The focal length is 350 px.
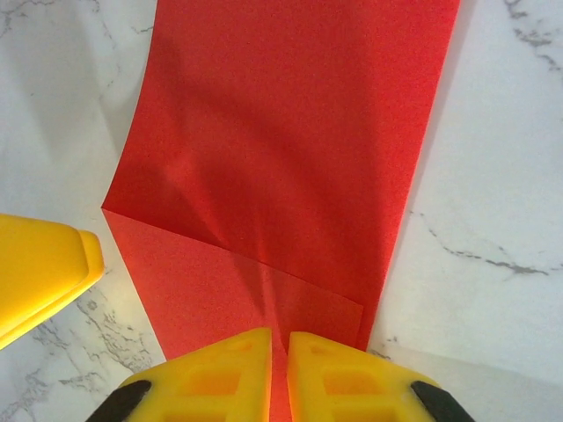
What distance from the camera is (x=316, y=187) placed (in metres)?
0.091

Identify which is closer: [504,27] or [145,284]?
[504,27]

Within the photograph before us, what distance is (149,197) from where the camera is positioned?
120 mm

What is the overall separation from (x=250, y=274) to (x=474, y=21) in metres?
0.082

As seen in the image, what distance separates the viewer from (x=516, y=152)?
7.1cm

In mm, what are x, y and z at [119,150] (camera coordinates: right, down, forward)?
(-61, -24, 129)

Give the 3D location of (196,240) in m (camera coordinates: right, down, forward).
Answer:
(-0.027, 0.008, 0.109)

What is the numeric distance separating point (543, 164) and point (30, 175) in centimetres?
19.1

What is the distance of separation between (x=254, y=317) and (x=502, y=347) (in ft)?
0.199

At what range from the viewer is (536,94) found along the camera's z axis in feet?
0.227

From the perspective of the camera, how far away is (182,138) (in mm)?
113

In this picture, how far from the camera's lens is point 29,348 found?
0.158 meters

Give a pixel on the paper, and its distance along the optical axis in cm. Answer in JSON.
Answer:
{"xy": [281, 132], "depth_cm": 9.6}

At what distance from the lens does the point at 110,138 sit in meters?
0.132

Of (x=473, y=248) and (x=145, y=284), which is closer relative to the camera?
(x=473, y=248)

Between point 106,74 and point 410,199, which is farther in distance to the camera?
point 106,74

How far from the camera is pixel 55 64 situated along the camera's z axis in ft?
0.490

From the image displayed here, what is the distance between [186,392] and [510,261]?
0.070 m
